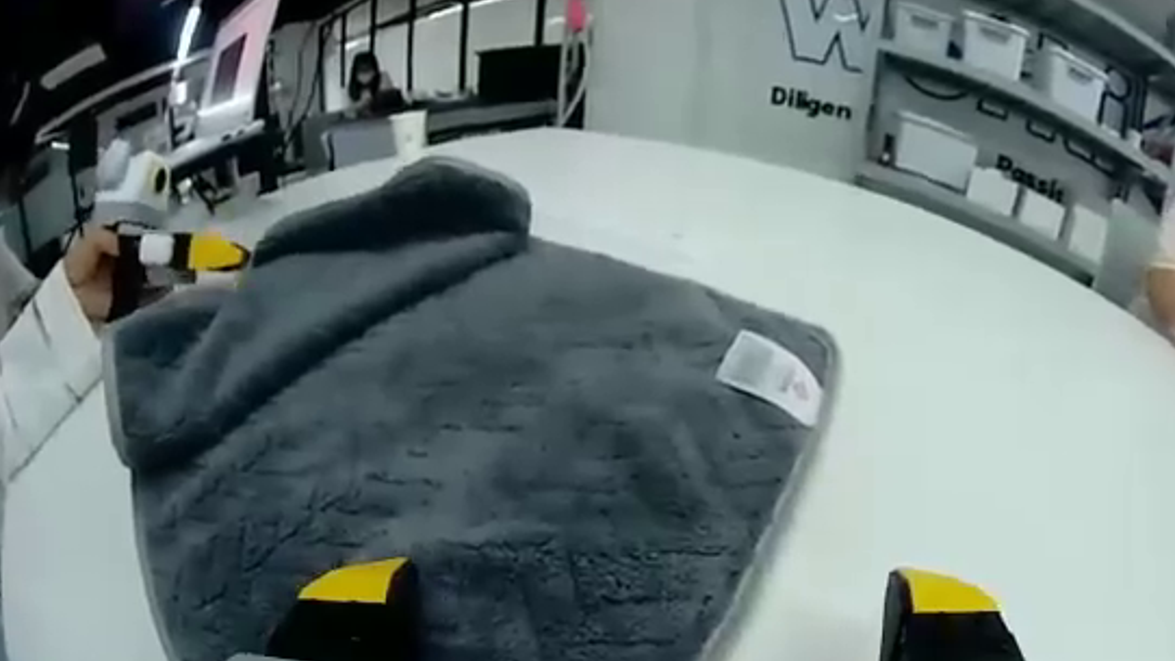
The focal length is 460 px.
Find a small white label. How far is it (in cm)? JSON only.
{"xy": [757, 367], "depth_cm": 21.3}
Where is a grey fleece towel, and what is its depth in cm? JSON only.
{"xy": [469, 397], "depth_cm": 18.7}
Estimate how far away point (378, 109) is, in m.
2.275
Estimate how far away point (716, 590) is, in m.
0.126
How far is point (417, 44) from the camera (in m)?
3.707
